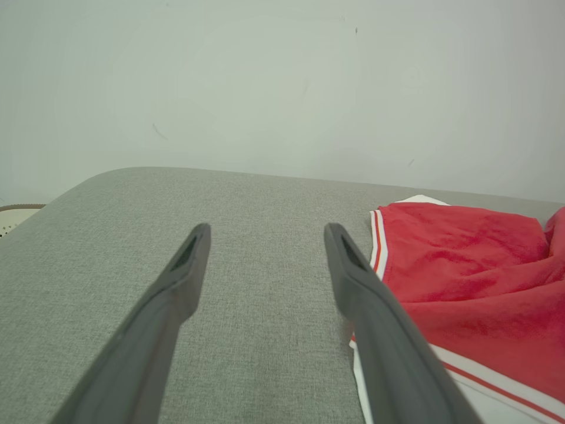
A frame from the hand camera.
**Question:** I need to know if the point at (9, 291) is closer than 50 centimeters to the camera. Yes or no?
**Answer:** Yes.

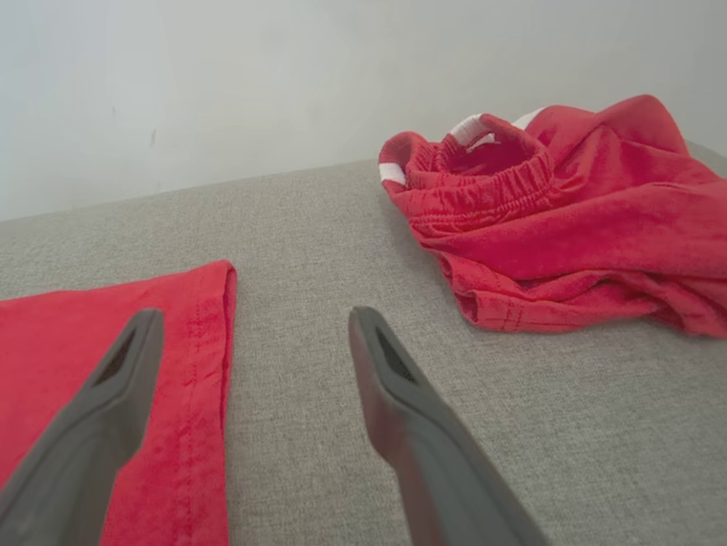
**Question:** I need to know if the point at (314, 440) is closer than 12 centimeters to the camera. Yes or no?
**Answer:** No.

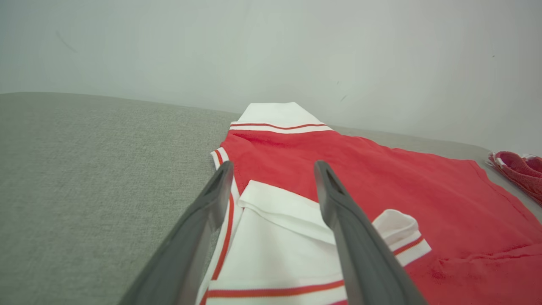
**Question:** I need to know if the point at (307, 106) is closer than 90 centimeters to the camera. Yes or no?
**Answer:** Yes.

